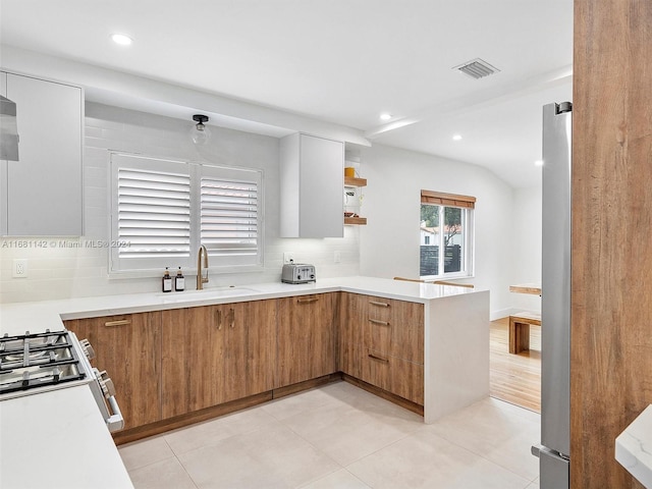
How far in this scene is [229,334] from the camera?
2.90 meters

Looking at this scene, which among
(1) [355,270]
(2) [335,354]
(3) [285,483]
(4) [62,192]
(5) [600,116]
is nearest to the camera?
(5) [600,116]

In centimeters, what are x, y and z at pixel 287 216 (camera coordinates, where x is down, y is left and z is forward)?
(-27, 36, 379)

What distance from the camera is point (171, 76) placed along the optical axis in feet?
9.34

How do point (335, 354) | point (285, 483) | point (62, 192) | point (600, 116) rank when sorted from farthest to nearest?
1. point (335, 354)
2. point (62, 192)
3. point (285, 483)
4. point (600, 116)

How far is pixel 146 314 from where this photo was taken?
8.39ft

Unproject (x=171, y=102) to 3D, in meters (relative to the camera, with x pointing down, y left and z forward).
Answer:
(-1.05, 1.14, 2.96)

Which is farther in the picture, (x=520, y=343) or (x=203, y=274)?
(x=520, y=343)

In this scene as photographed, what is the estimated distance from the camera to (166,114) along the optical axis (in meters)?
3.19

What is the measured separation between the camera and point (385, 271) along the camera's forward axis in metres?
4.76

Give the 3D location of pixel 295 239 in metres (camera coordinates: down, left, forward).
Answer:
(-0.05, 0.30, 4.00)

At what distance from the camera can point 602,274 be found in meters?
1.00

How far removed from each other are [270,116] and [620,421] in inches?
125

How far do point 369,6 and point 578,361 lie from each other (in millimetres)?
1876

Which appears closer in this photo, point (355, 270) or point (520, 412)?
point (520, 412)

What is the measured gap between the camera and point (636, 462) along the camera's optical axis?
24.6 inches

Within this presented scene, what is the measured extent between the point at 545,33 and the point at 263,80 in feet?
6.02

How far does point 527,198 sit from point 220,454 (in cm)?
594

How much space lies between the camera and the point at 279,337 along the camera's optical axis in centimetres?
316

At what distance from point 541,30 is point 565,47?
321 millimetres

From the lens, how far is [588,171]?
1029mm

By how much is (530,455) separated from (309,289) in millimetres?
1889

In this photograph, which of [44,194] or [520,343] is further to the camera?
[520,343]
